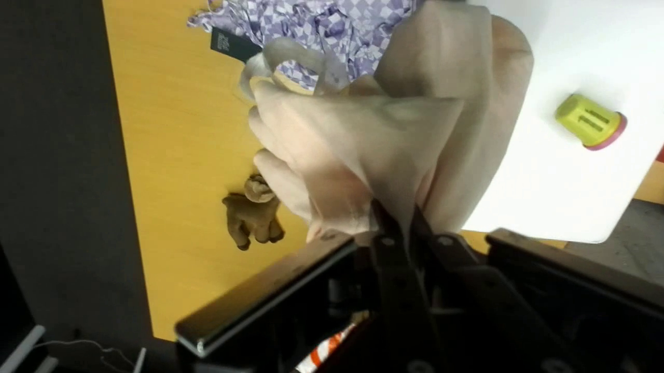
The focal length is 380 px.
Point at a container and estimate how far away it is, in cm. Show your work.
Location: (586, 119)
Edges: (580, 140), (598, 104)
Size in pixels = √((598 − 580)² + (140 − 104)²) = 40 px
Real size ≈ 4.5 cm
Depth = focal length × real size ÷ size in pixels = 380 × 4.5 ÷ 40 = 42.8 cm
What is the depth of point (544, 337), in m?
0.078
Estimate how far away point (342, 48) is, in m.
0.576
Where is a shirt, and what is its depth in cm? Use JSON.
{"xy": [357, 140], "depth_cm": 16.9}
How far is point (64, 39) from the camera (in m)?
1.473
